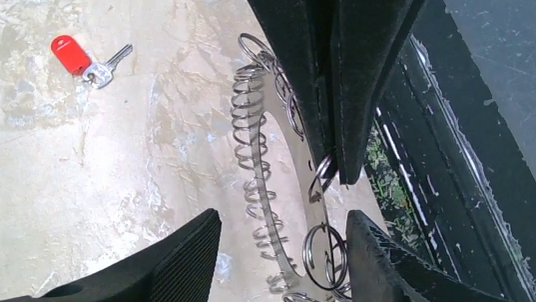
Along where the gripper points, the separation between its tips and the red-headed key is 244 mm.
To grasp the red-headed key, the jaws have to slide left.
